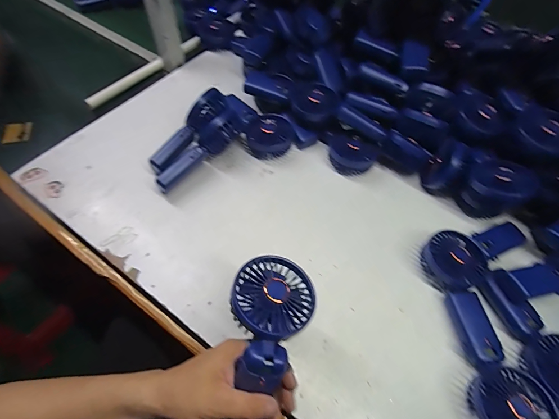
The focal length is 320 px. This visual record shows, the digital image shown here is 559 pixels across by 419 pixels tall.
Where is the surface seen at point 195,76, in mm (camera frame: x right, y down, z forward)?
(-185, -294, 703)

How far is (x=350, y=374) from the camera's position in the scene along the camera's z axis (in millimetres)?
403

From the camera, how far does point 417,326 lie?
437mm

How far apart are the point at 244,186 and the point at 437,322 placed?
0.36 metres

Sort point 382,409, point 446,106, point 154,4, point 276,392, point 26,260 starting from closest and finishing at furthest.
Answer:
1. point 276,392
2. point 382,409
3. point 446,106
4. point 154,4
5. point 26,260

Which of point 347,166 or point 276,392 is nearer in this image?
point 276,392

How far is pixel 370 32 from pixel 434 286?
470mm

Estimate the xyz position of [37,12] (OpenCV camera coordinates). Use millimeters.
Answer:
(-636, -517, 835)

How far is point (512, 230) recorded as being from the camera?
0.52m

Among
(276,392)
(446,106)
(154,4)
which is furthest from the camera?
(154,4)

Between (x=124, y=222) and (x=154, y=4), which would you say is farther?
(x=154, y=4)

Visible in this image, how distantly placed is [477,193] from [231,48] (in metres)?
0.61

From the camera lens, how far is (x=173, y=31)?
0.69m

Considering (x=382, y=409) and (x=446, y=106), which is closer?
(x=382, y=409)

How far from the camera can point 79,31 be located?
2.748ft

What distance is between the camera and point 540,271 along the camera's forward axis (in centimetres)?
44.8

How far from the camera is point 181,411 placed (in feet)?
0.95

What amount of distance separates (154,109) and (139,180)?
181 millimetres

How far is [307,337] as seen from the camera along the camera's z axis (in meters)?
0.42

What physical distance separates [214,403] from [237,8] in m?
0.98

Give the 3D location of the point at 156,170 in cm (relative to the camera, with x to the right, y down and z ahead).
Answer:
(-20.8, -6.6, 53.5)

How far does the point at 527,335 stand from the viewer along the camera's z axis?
1.388 ft

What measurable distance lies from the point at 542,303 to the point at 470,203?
179 millimetres
